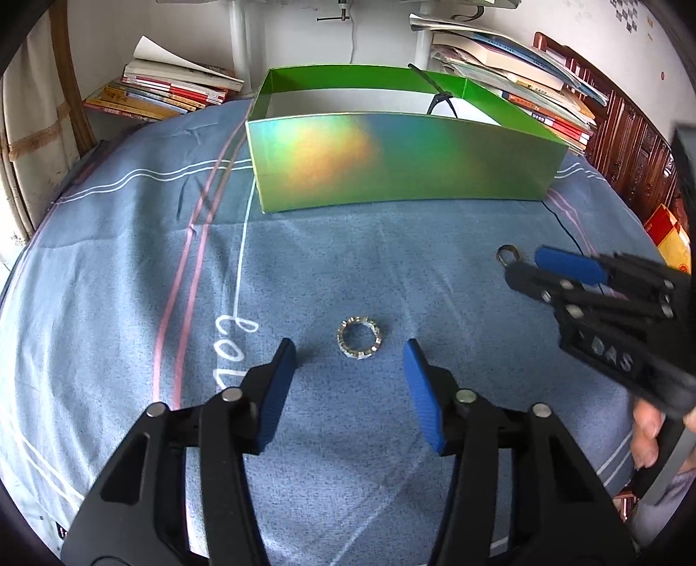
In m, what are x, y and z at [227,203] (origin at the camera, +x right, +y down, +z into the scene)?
(-0.095, -0.058, 0.193)

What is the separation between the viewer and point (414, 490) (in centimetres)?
8.7

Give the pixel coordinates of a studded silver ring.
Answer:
[359, 338]

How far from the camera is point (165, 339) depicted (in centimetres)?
12.3

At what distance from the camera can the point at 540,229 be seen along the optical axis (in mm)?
193

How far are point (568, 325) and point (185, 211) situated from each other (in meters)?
0.26

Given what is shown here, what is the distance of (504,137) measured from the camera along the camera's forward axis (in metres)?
0.15

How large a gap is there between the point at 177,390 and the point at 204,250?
0.10 metres

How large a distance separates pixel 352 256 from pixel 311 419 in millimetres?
97

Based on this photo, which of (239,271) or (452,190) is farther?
(452,190)

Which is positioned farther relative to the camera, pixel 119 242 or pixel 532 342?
pixel 119 242

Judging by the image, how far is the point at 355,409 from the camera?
0.11 metres

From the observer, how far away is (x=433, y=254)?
0.554 feet

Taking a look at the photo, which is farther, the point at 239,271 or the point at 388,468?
the point at 239,271

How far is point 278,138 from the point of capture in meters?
0.14

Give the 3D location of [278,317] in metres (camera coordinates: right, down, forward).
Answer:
(-0.036, 0.022, 0.138)

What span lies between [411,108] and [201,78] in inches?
12.97

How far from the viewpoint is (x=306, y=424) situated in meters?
0.11
